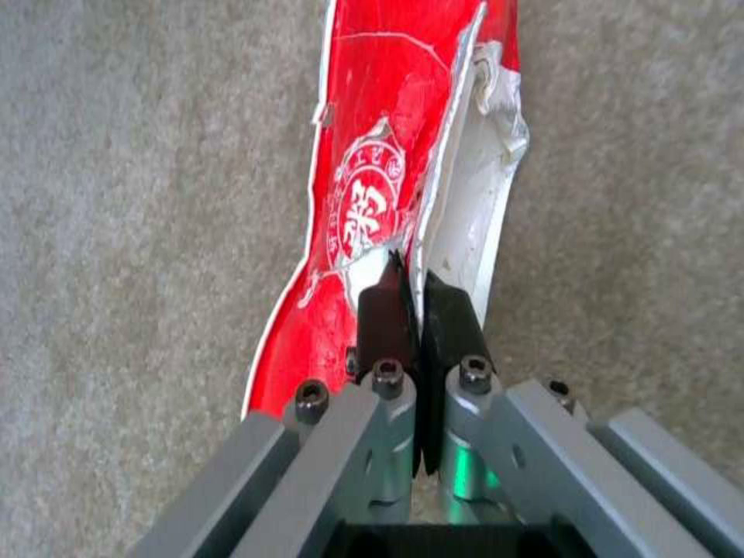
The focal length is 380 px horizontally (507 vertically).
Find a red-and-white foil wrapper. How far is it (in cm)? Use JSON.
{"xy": [422, 136], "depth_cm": 13.8}
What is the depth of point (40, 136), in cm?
25.7
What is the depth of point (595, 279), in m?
0.153
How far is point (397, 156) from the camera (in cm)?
14.1
